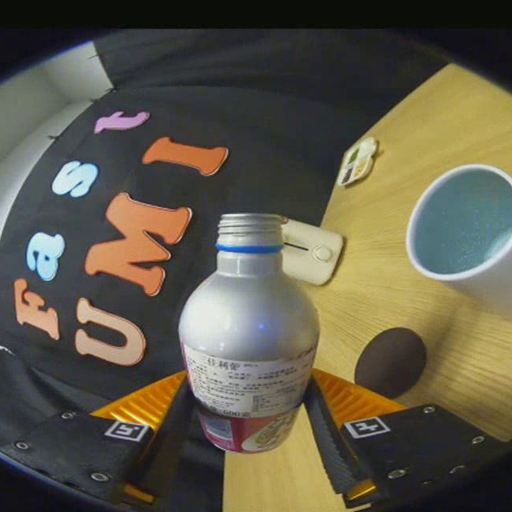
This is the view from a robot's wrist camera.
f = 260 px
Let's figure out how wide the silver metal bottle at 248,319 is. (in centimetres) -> Looks like 6.0 cm.
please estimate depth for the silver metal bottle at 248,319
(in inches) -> 3.8 in from the camera.
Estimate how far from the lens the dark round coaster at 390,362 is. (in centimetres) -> Maybe 23.1 cm.
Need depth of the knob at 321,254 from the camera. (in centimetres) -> Its depth is about 44.9 cm.
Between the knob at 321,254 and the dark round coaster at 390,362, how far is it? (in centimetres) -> Straight line: 26.8 cm.
